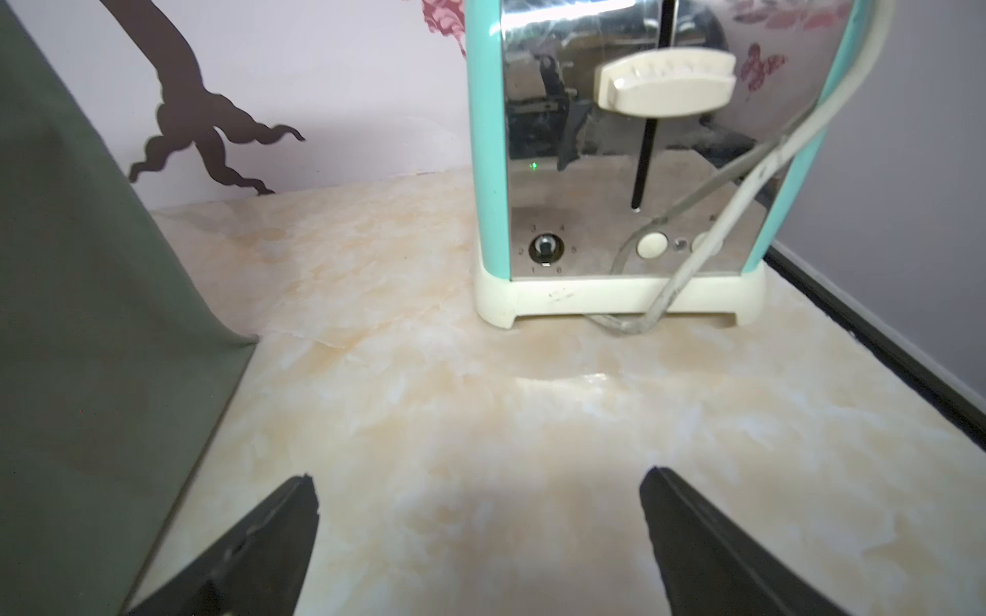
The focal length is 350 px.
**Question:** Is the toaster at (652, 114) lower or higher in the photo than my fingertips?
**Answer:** Higher.

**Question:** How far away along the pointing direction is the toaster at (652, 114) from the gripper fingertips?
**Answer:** Around 8.8 centimeters.

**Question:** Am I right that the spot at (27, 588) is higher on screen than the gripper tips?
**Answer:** No.

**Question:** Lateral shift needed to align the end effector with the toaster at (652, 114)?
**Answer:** Right: 6.6 centimeters.

